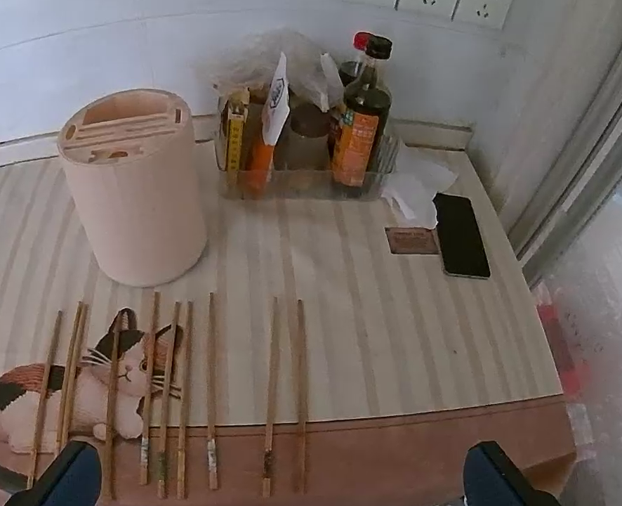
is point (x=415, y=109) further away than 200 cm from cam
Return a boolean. False
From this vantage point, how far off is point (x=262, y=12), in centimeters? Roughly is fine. About 55 cm.
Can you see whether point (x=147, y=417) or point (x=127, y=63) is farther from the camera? Point (x=127, y=63).
